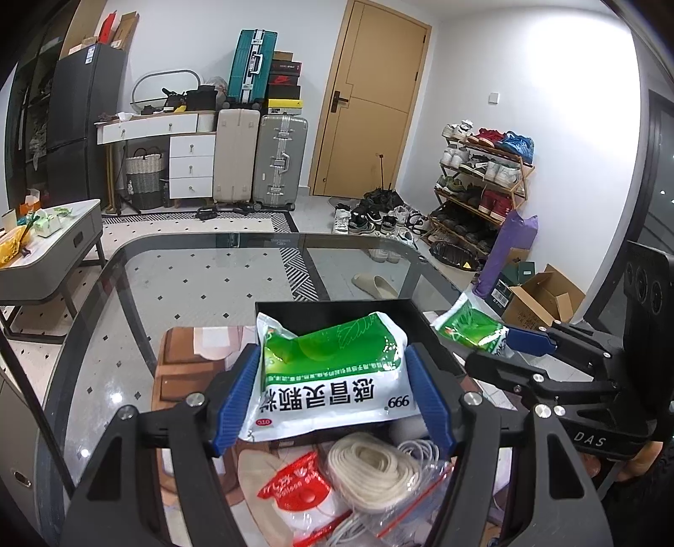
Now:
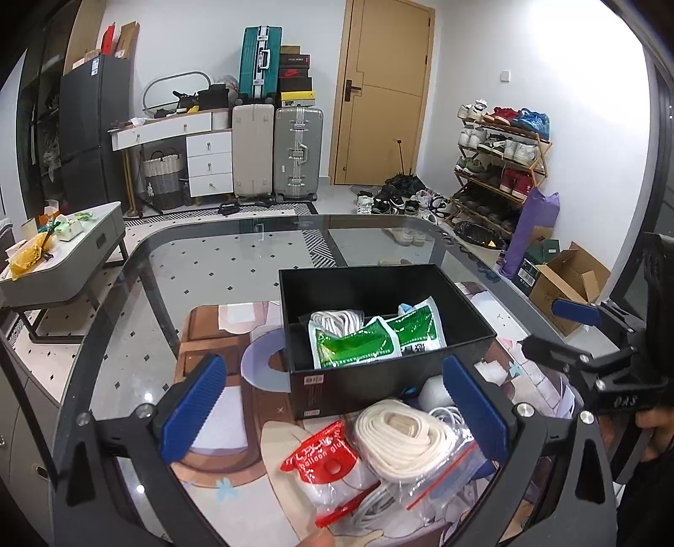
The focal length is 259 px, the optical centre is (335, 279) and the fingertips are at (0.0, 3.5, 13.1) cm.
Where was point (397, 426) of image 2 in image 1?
[367, 460]
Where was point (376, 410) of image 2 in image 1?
[347, 442]
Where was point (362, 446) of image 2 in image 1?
[334, 477]
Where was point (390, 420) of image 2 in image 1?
[360, 453]
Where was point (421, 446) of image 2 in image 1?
[390, 480]
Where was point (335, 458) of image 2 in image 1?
[310, 488]
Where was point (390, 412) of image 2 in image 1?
[361, 446]
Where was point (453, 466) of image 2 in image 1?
[421, 498]
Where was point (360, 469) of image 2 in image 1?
[333, 498]
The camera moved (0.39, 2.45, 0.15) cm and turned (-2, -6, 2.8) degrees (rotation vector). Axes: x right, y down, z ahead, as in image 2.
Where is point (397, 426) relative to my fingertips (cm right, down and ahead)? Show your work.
Same point in image 1: (367, 460)
Lens distortion: too large to triangulate
Depth ≈ 16.4 cm
Right of the camera ≈ 4.5 cm
Down from the camera ≈ 10.8 cm
Offset = (right, down, depth) − fingertips = (4.5, 10.8, 16.4) − (0.0, 3.5, 13.1) = (4.5, 7.3, 3.3) cm
Would the fingertips close on that exact spot? no
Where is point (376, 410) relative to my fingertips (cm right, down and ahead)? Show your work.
Same point in image 1: (347, 442)
Lens distortion: too large to triangulate
Depth ≈ 18.8 cm
Right of the camera ≈ 3.3 cm
Down from the camera ≈ 10.5 cm
Offset = (right, down, depth) − fingertips = (3.3, 10.5, 18.8) − (0.0, 3.5, 13.1) = (3.3, 7.0, 5.7) cm
Would the fingertips close on that exact spot? no
